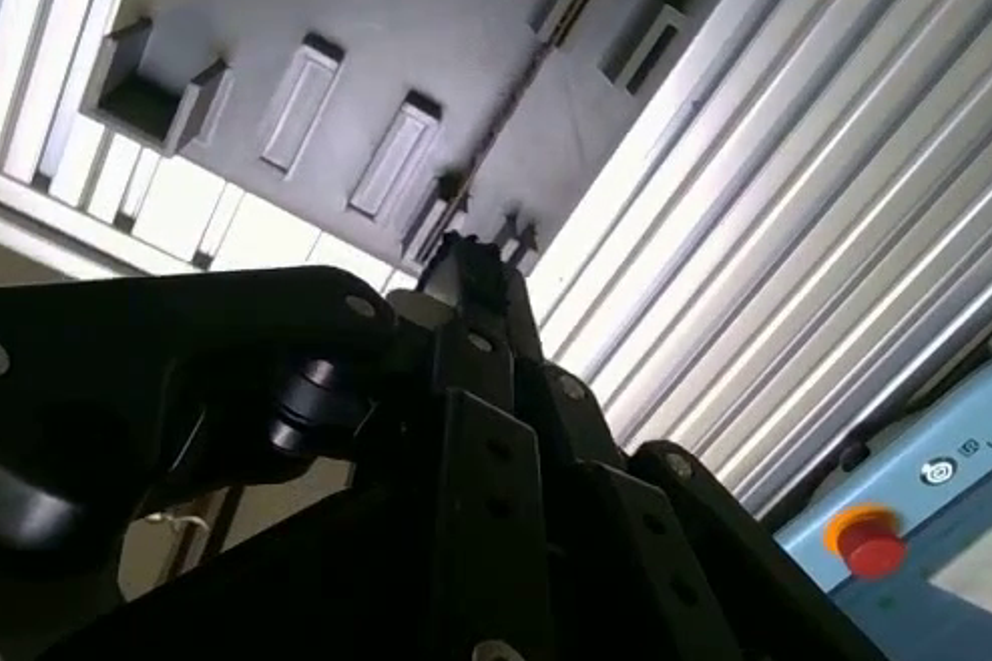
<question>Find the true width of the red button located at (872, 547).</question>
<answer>around 2.7cm</answer>
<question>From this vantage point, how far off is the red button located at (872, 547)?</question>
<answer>around 38.5cm</answer>
